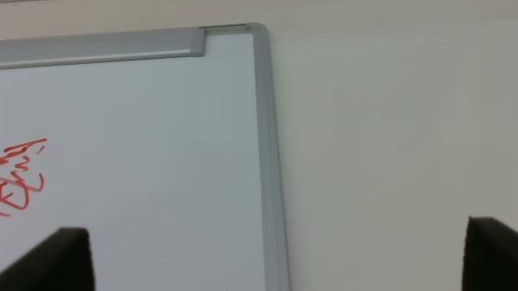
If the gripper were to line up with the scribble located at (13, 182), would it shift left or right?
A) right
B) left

B) left

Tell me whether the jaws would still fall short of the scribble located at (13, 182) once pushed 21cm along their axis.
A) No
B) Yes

B) Yes

